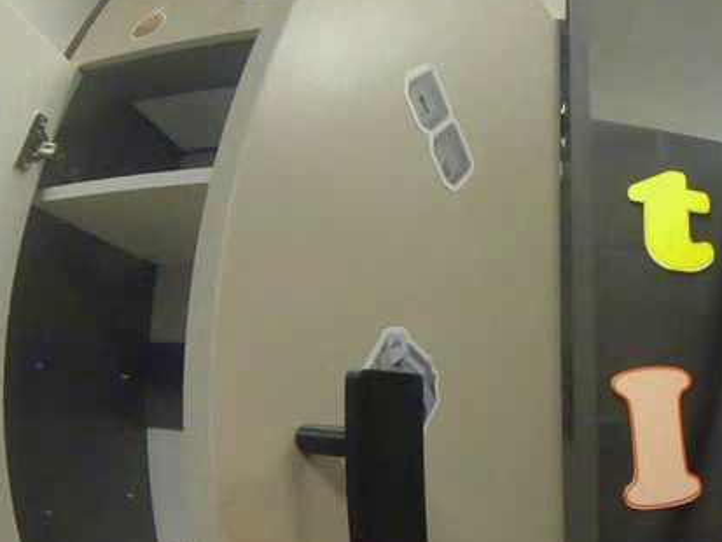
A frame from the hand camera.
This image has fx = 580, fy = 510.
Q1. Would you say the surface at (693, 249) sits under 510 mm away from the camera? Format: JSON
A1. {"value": false}

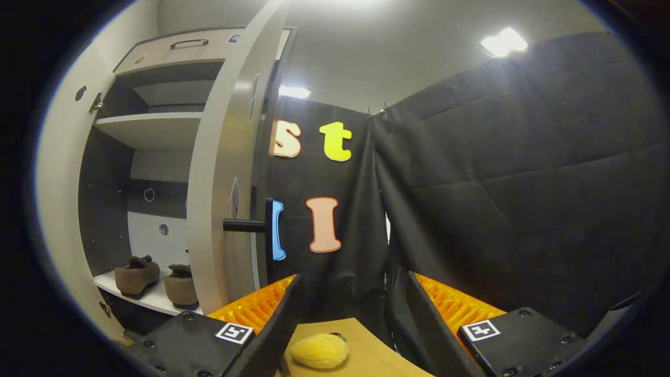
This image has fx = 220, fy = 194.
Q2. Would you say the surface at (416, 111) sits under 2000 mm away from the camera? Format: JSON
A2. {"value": true}

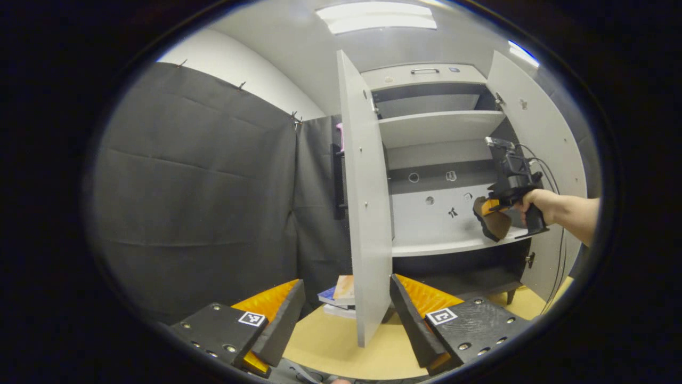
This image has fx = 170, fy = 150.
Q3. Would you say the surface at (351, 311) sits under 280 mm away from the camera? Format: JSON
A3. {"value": false}

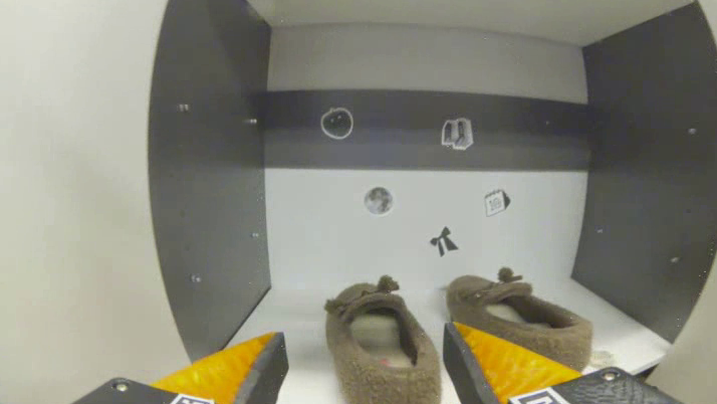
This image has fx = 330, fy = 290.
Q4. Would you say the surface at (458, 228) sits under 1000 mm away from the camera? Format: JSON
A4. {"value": true}

